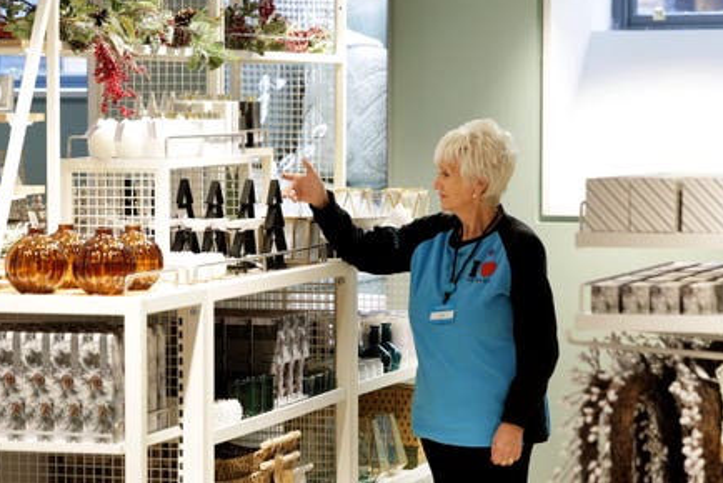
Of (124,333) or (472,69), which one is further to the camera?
(472,69)

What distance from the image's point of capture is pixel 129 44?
17.2 ft

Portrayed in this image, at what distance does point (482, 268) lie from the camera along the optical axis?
5199 mm

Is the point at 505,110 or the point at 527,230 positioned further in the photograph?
the point at 505,110

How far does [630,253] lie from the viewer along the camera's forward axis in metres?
7.24

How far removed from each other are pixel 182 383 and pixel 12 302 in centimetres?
56

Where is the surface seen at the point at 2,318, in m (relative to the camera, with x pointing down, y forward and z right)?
(0.23, 5.23, -1.06)

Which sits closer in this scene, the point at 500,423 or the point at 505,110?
the point at 500,423

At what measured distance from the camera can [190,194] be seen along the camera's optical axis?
5.50 meters

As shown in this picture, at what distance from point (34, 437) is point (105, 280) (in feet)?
1.52

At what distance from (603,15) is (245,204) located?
2.54m

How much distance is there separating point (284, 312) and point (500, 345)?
852mm

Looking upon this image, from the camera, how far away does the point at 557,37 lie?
731cm

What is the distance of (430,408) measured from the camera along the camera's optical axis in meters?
5.24

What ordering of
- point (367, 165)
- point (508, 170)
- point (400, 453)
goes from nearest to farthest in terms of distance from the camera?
1. point (508, 170)
2. point (400, 453)
3. point (367, 165)

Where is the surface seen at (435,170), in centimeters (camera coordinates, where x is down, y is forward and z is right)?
(-30, 741, 31)

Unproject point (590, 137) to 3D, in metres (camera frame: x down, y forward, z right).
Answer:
(-0.43, 7.33, 0.95)

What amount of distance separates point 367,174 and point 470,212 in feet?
7.48

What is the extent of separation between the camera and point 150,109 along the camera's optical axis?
518 centimetres

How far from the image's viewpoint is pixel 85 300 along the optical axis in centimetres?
454

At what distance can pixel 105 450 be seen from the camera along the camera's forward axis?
4.56 m

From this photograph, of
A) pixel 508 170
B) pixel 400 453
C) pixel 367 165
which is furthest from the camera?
pixel 367 165

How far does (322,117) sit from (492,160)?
7.81 feet
